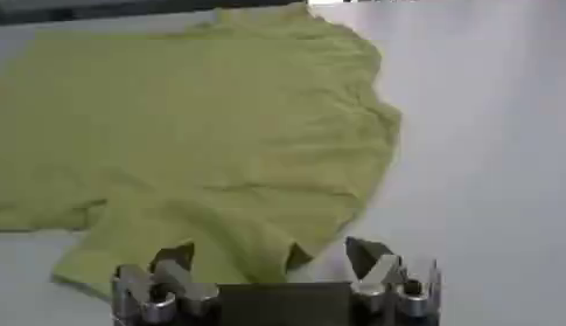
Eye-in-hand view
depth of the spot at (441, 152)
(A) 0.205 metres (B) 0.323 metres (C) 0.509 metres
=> B
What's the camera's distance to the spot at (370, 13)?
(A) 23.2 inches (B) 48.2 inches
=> A
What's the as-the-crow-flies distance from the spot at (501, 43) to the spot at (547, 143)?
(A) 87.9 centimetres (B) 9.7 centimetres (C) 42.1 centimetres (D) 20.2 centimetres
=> D
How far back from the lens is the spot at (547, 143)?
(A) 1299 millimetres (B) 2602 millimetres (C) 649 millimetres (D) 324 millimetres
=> D
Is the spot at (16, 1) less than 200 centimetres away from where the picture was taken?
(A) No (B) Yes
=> B
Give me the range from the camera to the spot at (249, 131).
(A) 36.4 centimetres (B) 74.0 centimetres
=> A
